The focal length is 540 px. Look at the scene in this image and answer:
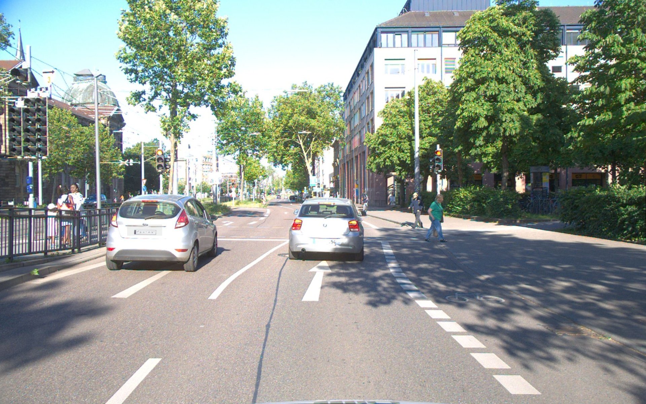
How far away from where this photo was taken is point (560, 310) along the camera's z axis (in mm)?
7531

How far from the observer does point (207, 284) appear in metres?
9.36

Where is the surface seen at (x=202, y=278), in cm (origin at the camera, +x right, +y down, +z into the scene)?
(-231, 139, 997)

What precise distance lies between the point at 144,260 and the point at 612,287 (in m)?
8.13

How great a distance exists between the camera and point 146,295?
8.26 meters

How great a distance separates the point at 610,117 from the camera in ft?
54.7

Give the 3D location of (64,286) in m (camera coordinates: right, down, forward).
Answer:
(-4.30, 1.36, 8.87)

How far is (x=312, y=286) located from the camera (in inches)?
372

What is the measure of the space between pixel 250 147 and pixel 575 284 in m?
64.3

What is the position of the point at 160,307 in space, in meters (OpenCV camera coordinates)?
(-2.32, 1.43, 7.51)

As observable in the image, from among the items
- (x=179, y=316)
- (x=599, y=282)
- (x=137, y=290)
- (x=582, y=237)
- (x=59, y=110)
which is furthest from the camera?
(x=59, y=110)

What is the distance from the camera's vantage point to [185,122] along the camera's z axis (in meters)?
25.7

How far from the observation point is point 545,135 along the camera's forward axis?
27662 millimetres

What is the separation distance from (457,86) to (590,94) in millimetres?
12174

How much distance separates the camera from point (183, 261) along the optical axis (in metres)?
10.1

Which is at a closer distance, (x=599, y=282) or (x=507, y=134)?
(x=599, y=282)

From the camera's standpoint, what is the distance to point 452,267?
11.8 m

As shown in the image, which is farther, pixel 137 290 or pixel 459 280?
pixel 459 280

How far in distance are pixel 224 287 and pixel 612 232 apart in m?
13.9

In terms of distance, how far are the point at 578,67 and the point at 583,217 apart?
5.09 m

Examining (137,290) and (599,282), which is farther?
(599,282)

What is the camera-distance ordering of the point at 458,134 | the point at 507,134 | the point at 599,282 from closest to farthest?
the point at 599,282, the point at 507,134, the point at 458,134

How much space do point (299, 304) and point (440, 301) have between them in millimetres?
2140
